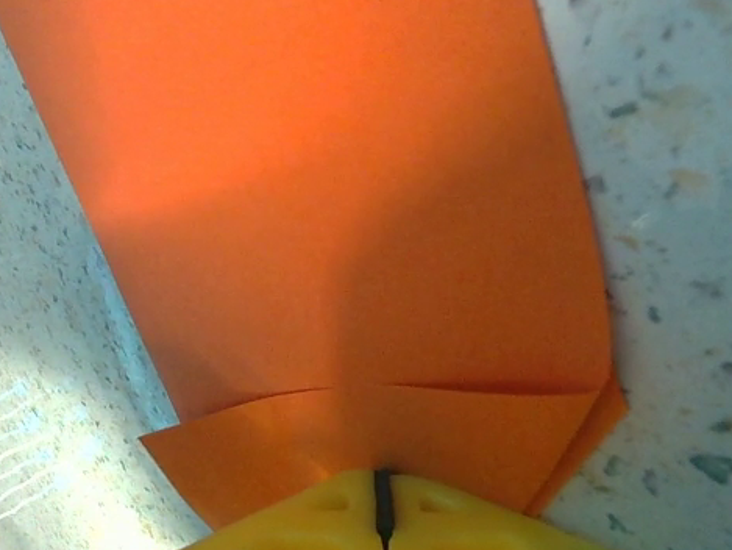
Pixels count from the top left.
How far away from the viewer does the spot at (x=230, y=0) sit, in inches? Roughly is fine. 3 in.
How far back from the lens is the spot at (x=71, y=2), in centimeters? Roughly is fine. 10 cm.
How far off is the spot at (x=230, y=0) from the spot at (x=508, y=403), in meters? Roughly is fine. 0.06 m.
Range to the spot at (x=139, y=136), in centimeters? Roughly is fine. 10 cm.
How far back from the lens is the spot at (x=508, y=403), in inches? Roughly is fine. 3 in.
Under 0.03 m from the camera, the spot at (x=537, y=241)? Nope.
